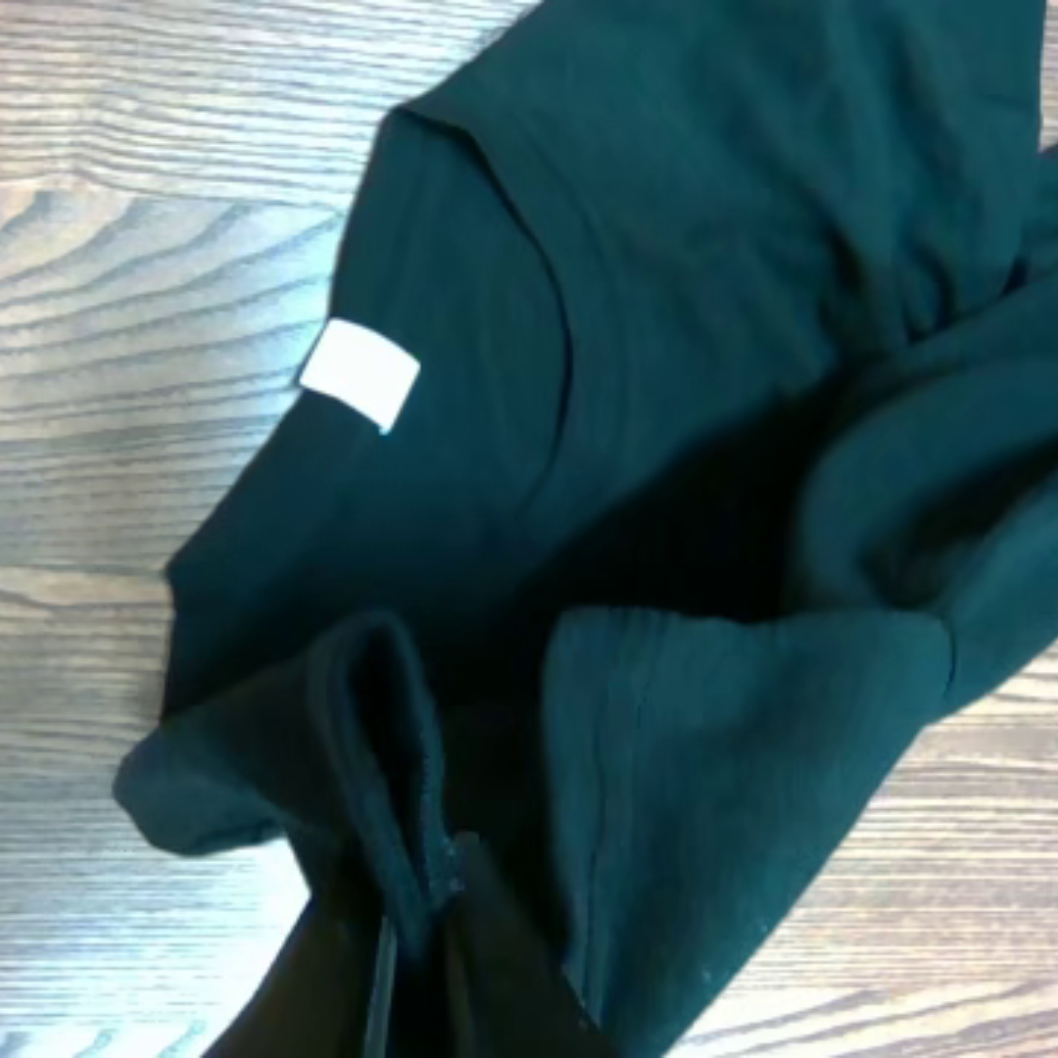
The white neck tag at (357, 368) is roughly 3.4 cm across.
